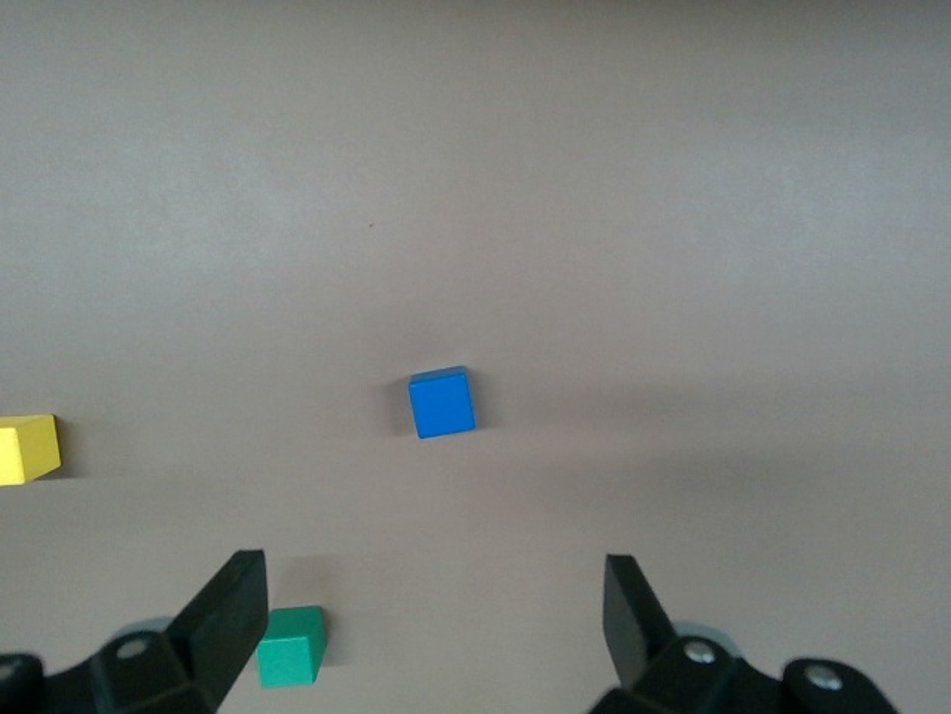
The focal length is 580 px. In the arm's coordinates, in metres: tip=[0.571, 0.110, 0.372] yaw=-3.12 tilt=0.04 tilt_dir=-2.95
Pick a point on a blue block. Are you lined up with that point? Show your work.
Blue block: pixel (440, 397)
Going straight down, the gripper lands at: (447, 387)
Error right in the image: about -0.005 m
Error up in the image: about -0.009 m
Image right, in the arm's axes = (cos(yaw), sin(yaw)) = (cos(-3.12), sin(-3.12)) = (-1.000, -0.022)
Image up, in the arm's axes = (-sin(yaw), cos(yaw)) = (0.022, -1.000)
Move = error right * image right + error up * image up = -0.005 * (-1.000, -0.022) + (-0.009) * (0.022, -1.000) = (0.005, 0.009) m
New position = tip + move = (0.571, 0.110) + (0.005, 0.009) = (0.576, 0.119) m
Length of the move = sqrt(0.005^2 + 0.009^2) = 0.010 m
Lined up (within 0.02 m)? 0.010 < 0.02, so yes
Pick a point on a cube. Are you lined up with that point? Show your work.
Cube: pixel (291, 646)
Going straight down, the gripper lands at: (447, 387)
Error right in the image: about -0.145 m
Error up in the image: about -0.236 m
Image right, in the arm's axes = (cos(yaw), sin(yaw)) = (cos(-3.12), sin(-3.12)) = (-1.000, -0.022)
Image up, in the arm's axes = (-sin(yaw), cos(yaw)) = (0.022, -1.000)
Move = error right * image right + error up * image up = -0.145 * (-1.000, -0.022) + (-0.236) * (0.022, -1.000) = (0.140, 0.239) m
New position = tip + move = (0.571, 0.110) + (0.140, 0.239) = (0.711, 0.349) m
Length of the move = sqrt(0.140^2 + 0.239^2) = 0.277 m
Lined up (within 0.02 m)? 0.277 >= 0.02, so no
